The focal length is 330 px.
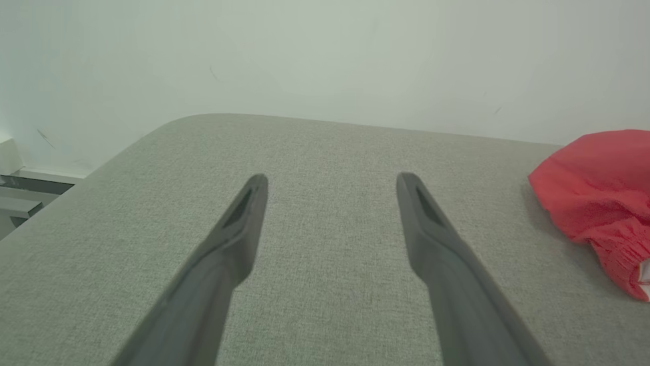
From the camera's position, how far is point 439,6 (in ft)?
1.822

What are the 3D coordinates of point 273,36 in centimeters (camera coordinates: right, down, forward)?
(-9.7, -27.9, 60.6)

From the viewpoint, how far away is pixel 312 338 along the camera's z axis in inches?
8.29

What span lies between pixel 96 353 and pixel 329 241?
0.570 ft

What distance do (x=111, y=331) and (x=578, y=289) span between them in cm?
33.5

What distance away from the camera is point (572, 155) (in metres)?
0.298

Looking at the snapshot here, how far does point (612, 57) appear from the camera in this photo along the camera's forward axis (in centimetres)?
56.4

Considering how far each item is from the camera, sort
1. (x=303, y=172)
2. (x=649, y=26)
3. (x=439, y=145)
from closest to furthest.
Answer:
1. (x=303, y=172)
2. (x=439, y=145)
3. (x=649, y=26)

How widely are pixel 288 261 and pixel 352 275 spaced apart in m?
0.051

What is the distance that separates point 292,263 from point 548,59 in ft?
2.032

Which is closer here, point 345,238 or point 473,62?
point 345,238

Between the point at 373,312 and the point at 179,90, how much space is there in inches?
24.91

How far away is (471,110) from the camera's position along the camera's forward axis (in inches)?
25.17

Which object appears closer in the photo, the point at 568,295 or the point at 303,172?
the point at 568,295

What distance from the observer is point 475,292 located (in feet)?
0.211

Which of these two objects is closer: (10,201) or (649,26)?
(649,26)

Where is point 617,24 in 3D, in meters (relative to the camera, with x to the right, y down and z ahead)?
(0.519, -0.281, 0.537)

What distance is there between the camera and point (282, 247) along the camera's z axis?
0.872ft

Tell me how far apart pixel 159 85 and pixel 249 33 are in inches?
9.06

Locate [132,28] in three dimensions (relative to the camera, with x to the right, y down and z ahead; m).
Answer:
(-0.378, -0.305, 0.622)

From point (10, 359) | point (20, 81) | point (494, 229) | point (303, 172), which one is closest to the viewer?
point (10, 359)

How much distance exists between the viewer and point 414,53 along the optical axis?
0.597m

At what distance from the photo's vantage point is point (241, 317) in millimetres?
219
